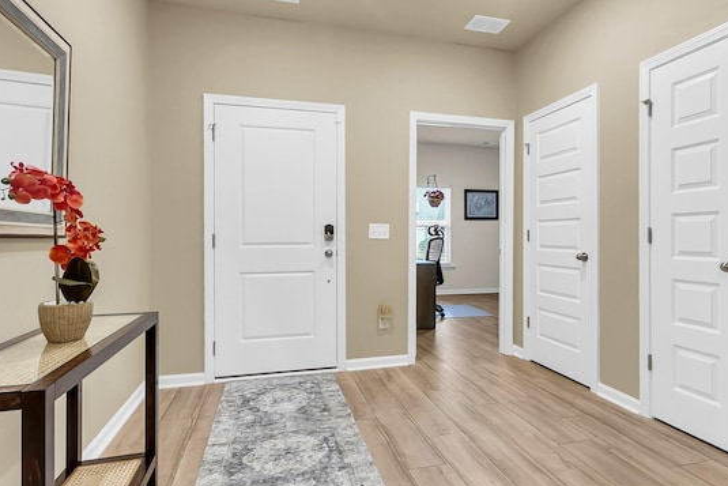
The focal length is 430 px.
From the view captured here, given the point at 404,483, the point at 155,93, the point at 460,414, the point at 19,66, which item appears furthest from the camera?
the point at 155,93

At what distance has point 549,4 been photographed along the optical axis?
3.09 metres

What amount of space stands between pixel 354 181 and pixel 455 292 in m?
4.98

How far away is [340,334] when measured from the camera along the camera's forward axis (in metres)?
3.50

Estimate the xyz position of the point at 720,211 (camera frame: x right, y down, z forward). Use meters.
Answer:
(1.79, -0.16, 2.07)

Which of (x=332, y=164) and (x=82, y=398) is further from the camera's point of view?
(x=332, y=164)

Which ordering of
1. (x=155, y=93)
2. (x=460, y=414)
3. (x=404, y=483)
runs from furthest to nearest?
(x=155, y=93)
(x=460, y=414)
(x=404, y=483)

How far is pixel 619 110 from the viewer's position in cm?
270

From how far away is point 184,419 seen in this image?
266 centimetres

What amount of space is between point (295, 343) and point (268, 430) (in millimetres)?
999

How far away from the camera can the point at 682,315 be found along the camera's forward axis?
230cm

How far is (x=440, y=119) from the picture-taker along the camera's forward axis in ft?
12.1

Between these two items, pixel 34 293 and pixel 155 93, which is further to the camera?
pixel 155 93

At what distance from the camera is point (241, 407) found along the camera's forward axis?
2.81m

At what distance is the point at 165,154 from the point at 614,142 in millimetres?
3119

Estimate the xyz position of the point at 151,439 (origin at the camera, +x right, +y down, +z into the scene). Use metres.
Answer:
(-0.86, 0.80, 1.83)

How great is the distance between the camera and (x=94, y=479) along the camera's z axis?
64.9 inches

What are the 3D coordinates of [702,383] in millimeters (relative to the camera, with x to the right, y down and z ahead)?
(1778, 734, 2185)

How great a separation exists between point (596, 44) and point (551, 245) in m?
1.48

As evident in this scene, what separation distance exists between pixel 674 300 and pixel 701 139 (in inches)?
34.8

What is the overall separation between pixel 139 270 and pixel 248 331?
88 centimetres

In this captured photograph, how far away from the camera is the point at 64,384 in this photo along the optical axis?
1058mm
